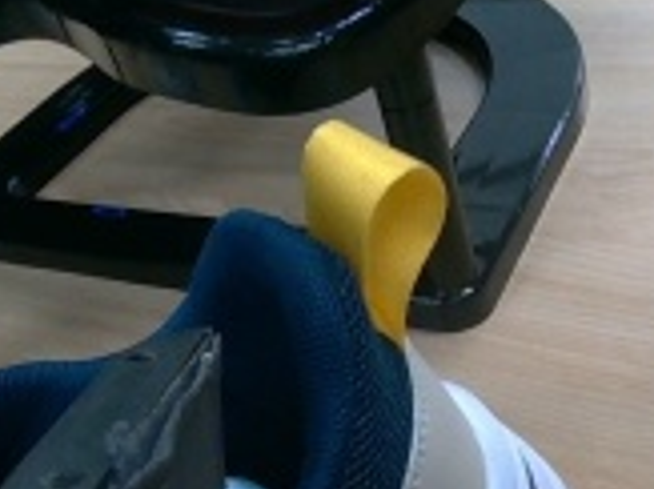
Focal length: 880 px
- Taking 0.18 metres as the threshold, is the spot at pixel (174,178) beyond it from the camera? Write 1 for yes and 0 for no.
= 1
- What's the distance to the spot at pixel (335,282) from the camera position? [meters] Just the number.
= 0.144
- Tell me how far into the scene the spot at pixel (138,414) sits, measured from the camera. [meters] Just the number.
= 0.081
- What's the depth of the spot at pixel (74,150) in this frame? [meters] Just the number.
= 0.426
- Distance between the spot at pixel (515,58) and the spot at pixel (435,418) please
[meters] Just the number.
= 0.240
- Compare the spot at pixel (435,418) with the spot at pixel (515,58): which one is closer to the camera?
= spot at pixel (435,418)
